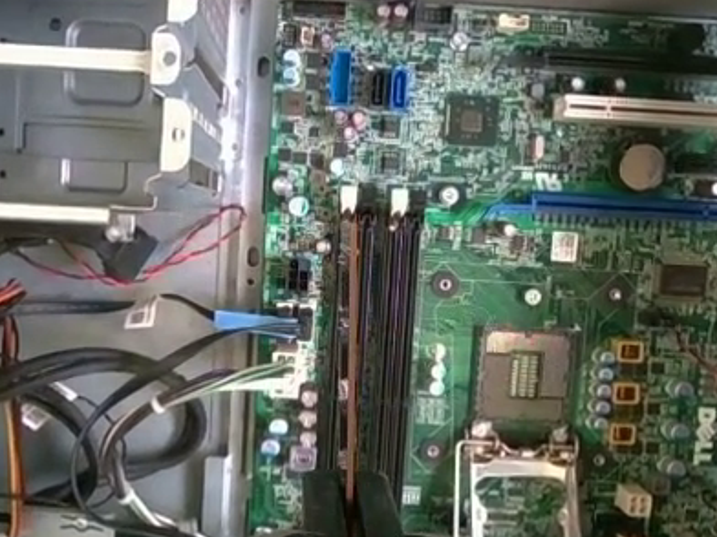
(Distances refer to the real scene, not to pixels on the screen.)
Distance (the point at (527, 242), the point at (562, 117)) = 5.4 centimeters
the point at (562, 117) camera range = 31.1 centimeters
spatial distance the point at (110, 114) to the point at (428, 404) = 19.3 centimeters
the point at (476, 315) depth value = 32.2 centimeters
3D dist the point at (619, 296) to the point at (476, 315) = 6.3 centimeters
